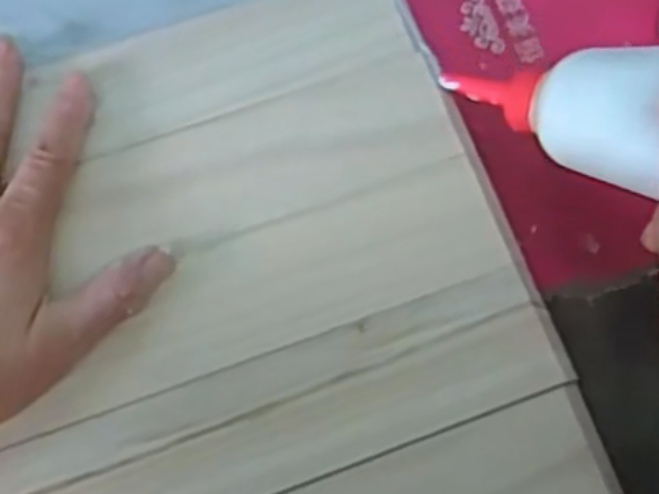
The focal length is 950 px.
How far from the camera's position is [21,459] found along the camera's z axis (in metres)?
0.402

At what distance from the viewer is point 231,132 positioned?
444 millimetres

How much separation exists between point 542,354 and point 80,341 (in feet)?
0.642

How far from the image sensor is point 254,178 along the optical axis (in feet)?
1.430

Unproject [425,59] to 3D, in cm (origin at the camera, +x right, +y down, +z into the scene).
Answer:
(4.7, -9.0, 45.3)

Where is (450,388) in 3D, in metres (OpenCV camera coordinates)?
(0.052, 0.061, 0.402)

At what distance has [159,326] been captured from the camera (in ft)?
1.355

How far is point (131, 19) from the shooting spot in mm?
470

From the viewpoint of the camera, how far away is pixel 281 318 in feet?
1.358

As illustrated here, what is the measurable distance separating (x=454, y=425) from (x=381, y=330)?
52mm

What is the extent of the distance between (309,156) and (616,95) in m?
0.141

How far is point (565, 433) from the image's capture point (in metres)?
0.395

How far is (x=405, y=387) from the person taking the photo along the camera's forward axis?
1.323ft

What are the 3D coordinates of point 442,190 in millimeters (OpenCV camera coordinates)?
(52, -26, 433)

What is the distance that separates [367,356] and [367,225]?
6.1cm

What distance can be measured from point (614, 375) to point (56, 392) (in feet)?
0.802

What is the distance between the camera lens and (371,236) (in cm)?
42.8

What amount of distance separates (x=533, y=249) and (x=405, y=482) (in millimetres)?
132
